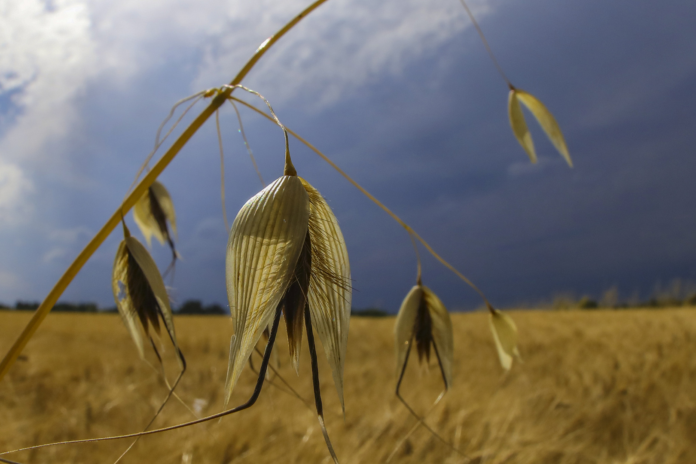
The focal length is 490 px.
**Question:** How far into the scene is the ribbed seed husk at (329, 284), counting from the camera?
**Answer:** About 0.05m.

